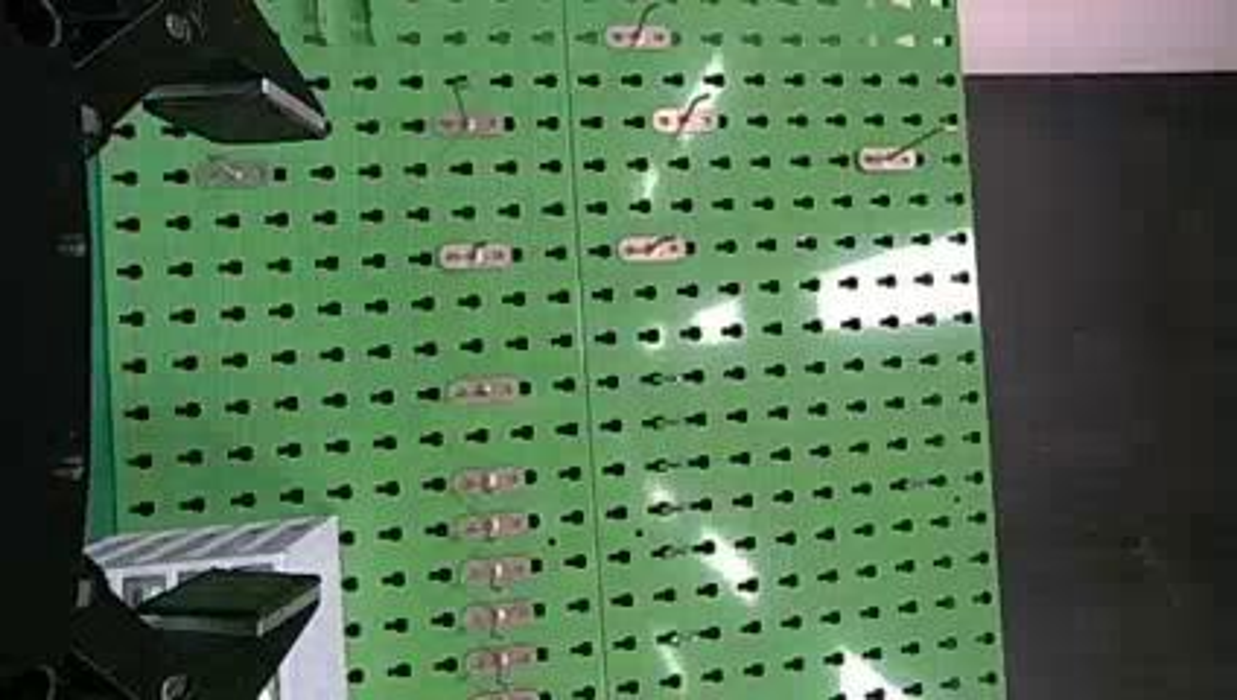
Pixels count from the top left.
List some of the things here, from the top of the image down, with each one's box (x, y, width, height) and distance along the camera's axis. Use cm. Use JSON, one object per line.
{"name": "green perforated pegboard", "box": [105, 0, 899, 700], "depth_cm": 72.0}
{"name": "white plastic box", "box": [88, 519, 259, 181], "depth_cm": 51.9}

